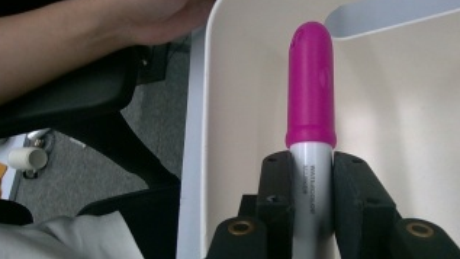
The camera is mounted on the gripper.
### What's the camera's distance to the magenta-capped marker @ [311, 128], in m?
0.107

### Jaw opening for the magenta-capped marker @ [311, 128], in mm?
17

